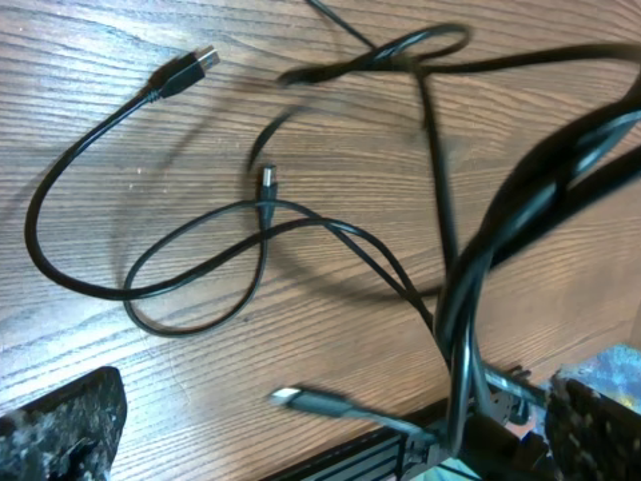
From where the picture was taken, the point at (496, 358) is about 0.568 metres away.
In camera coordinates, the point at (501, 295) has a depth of 0.531 metres.
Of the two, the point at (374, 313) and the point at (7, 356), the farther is the point at (374, 313).
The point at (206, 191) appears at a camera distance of 0.294 metres.
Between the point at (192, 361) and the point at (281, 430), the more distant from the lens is the point at (281, 430).
